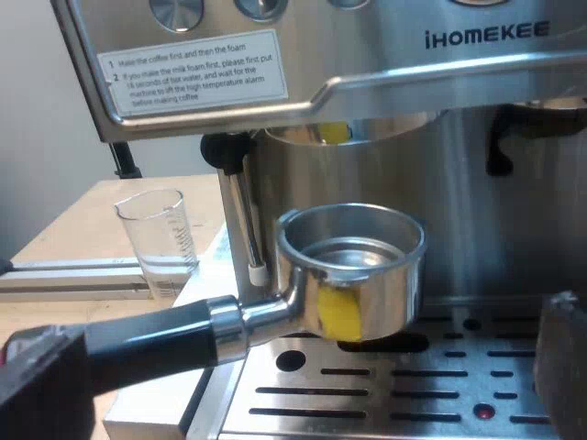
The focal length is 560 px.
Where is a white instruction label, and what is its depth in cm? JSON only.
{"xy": [233, 69], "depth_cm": 20.8}
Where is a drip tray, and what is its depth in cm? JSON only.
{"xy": [451, 378], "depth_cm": 31.8}
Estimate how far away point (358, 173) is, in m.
0.343
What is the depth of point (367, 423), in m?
0.299
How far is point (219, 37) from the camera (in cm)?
20.2
